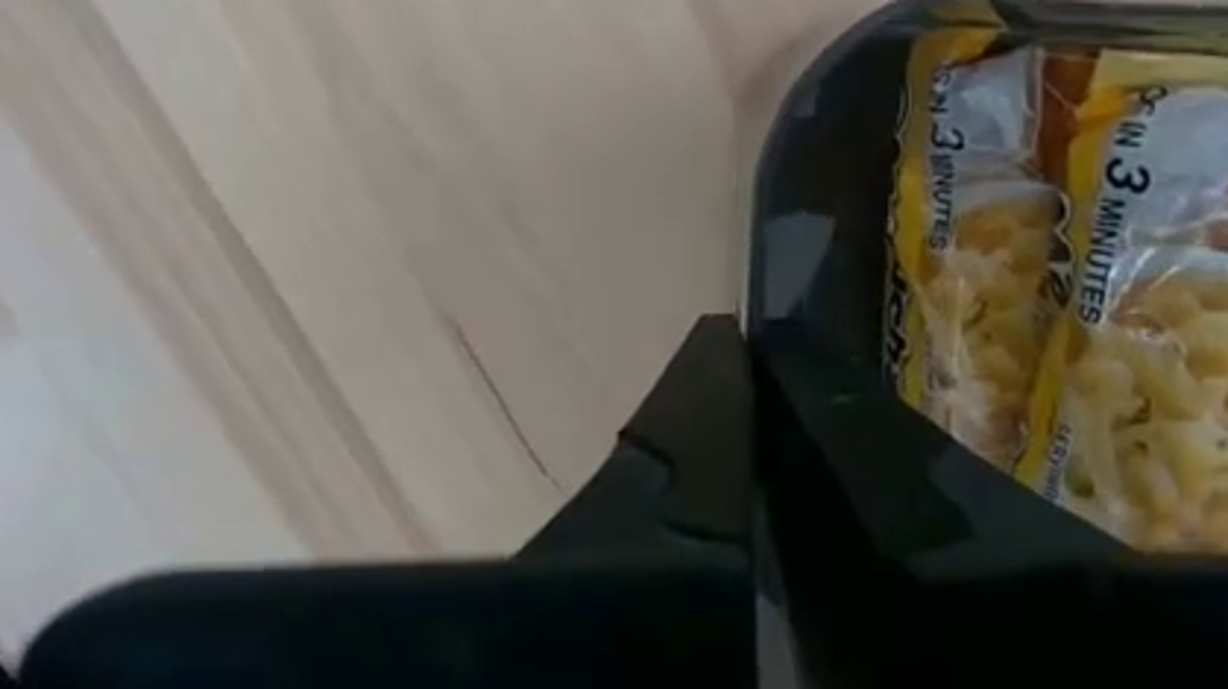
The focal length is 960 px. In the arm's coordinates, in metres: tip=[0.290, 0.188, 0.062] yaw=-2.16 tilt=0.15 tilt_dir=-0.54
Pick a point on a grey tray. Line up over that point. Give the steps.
Grey tray: at (839, 238)
Going straight down, the gripper lands at: (738, 229)
Offset right in the image ~ 0.019 m
Offset up in the image ~ -0.001 m
Image right, in the arm's axes = (cos(yaw), sin(yaw)) = (cos(-2.16), sin(-2.16)) = (-0.556, -0.831)
Image up, in the arm's axes = (-sin(yaw), cos(yaw)) = (0.831, -0.556)
Move = offset right * image right + offset up * image up = 0.019 * (-0.556, -0.831) + (-0.001) * (0.831, -0.556) = (-0.011, -0.015) m
Target = tip + move = (0.290, 0.188) + (-0.011, -0.015) = (0.279, 0.173) m
Length of the move = sqrt((-0.011)**2 + (-0.015)**2) = 0.019 m
Lined up before moving (within 0.02 m)? 0.019 < 0.02, so yes
